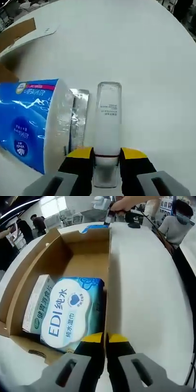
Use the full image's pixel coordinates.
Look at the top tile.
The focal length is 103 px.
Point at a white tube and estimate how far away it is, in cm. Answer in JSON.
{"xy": [108, 117], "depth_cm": 9.9}
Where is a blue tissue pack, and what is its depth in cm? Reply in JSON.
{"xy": [25, 120], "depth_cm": 7.3}
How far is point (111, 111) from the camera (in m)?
0.10
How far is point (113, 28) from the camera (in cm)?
20.4
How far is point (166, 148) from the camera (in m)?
0.12
